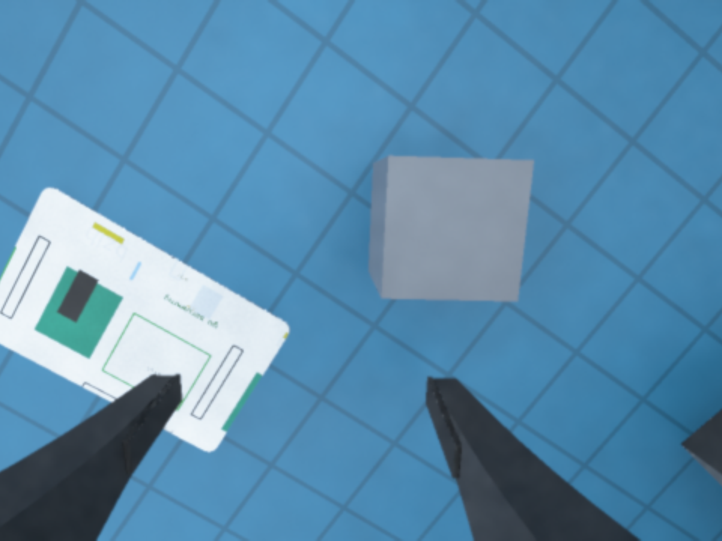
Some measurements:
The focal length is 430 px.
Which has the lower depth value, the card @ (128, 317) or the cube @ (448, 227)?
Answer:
the cube
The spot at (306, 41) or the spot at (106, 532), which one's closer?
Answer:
the spot at (306, 41)
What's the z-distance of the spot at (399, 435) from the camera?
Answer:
5.9 inches
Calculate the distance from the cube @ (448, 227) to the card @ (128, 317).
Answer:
4.1 inches
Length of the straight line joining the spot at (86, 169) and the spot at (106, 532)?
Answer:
5.0 inches
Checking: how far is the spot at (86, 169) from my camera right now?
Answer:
4.9 inches
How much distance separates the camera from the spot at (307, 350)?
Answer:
5.5 inches
